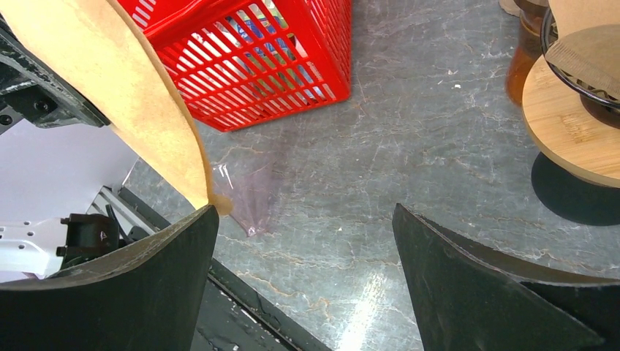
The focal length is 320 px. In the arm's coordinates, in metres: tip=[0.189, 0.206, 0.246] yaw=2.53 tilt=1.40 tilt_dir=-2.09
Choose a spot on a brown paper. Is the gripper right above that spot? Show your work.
Brown paper: pixel (80, 34)
Going straight down, the gripper lands at: (416, 283)
Error right in the picture ≈ -0.030 m
Error up in the picture ≈ 0.035 m
Picture right, in the arm's axes = (cos(yaw), sin(yaw)) = (cos(2.53), sin(2.53)) = (-0.819, 0.574)
Picture up, in the arm's axes = (-sin(yaw), cos(yaw)) = (-0.574, -0.819)
Move = error right × picture right + error up × picture up = -0.030 × (-0.819, 0.574) + 0.035 × (-0.574, -0.819) = (0.004, -0.046) m
Target = tip + move = (0.189, 0.206) + (0.004, -0.046) = (0.193, 0.160) m
Distance to move = √(0.004² + (-0.046)²) = 0.046 m
Lined up (within 0.02 m)? 0.046 ≥ 0.02, so no
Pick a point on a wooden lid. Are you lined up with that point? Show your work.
Wooden lid: pixel (575, 139)
Going straight down, the gripper lands at: (416, 283)
Error right in the picture ≈ 0.134 m
Error up in the picture ≈ 0.050 m
Picture right, in the arm's axes = (cos(yaw), sin(yaw)) = (cos(2.53), sin(2.53)) = (-0.819, 0.574)
Picture up, in the arm's axes = (-sin(yaw), cos(yaw)) = (-0.574, -0.819)
Move = error right × picture right + error up × picture up = 0.134 × (-0.819, 0.574) + 0.050 × (-0.574, -0.819) = (-0.138, 0.036) m
Target = tip + move = (0.189, 0.206) + (-0.138, 0.036) = (0.051, 0.242) m
Distance to move = √((-0.138)² + 0.036²) = 0.143 m
Lined up (within 0.02 m)? 0.143 ≥ 0.02, so no
